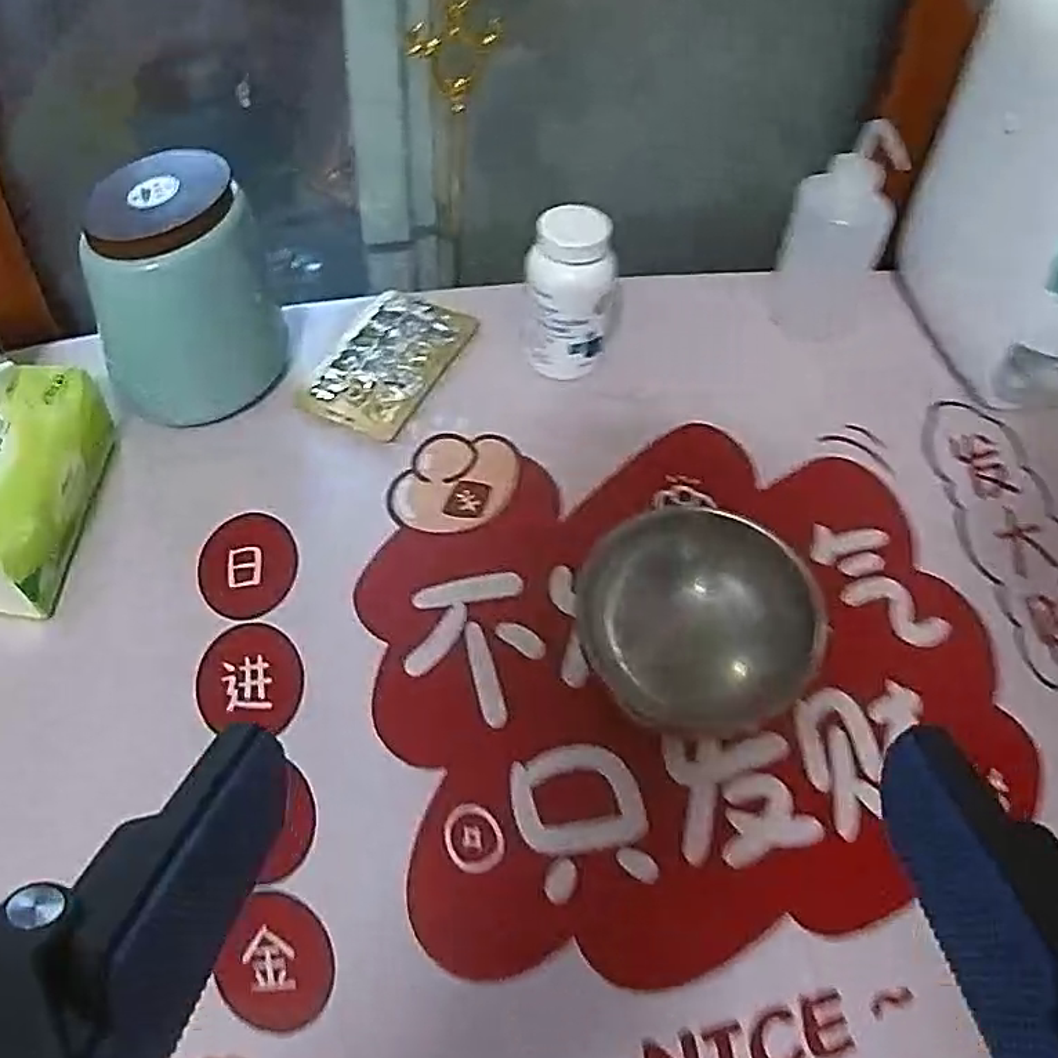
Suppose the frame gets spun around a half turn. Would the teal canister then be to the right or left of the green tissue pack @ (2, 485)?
left
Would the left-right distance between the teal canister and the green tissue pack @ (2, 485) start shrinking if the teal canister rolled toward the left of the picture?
yes
